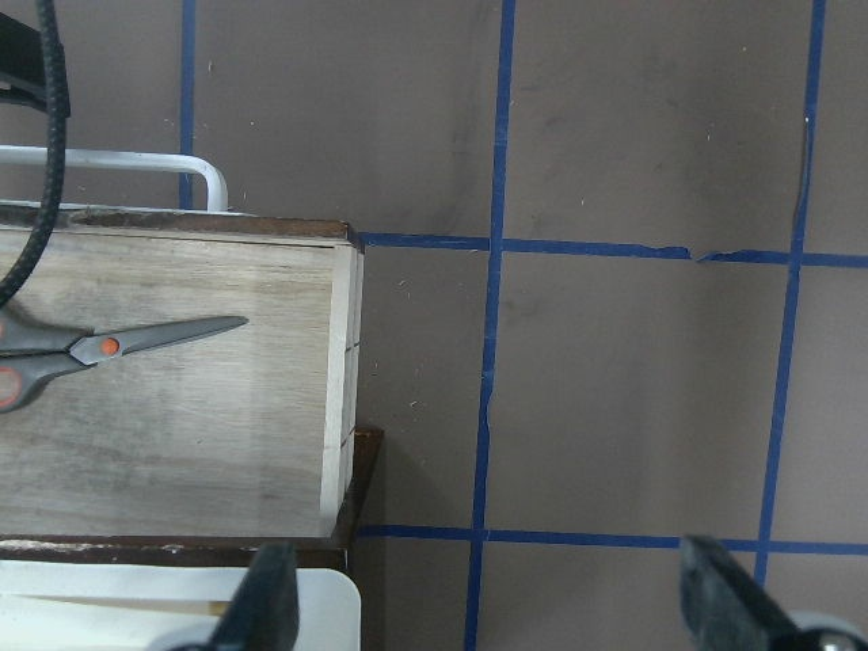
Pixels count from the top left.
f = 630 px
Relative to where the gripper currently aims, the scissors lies 24.9 cm left and 2.0 cm up.
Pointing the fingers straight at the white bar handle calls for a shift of 24.4 cm left and 13.2 cm up.
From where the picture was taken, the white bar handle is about 34.2 cm away.
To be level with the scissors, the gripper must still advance 21.4 cm.
